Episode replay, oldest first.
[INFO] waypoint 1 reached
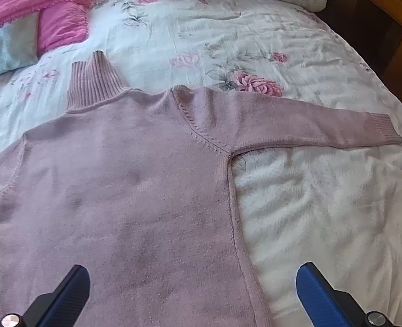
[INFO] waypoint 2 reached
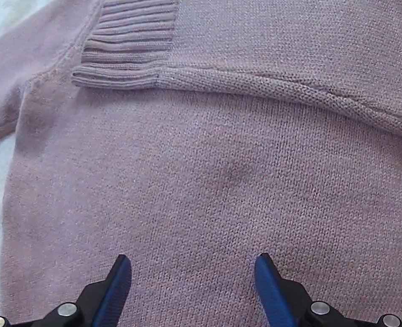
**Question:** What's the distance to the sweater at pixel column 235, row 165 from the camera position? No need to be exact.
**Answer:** About 5 inches.

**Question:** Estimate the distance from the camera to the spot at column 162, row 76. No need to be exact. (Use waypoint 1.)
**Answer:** About 22 inches.

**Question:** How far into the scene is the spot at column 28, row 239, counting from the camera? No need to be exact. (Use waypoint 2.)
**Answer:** About 6 inches.

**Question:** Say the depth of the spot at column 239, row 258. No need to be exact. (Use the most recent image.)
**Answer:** About 5 inches.

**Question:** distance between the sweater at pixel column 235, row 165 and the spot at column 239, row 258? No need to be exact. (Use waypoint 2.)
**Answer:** About 2 inches.

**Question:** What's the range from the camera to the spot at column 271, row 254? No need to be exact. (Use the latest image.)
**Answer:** About 5 inches.

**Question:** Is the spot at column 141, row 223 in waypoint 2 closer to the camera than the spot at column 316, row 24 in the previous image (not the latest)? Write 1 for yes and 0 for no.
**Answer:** 1

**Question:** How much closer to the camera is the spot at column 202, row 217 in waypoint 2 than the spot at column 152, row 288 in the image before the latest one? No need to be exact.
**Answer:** 8 inches.

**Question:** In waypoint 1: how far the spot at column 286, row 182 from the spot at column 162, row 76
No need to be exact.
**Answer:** About 14 inches.

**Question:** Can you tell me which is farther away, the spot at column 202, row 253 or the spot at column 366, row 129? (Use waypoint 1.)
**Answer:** The spot at column 366, row 129.

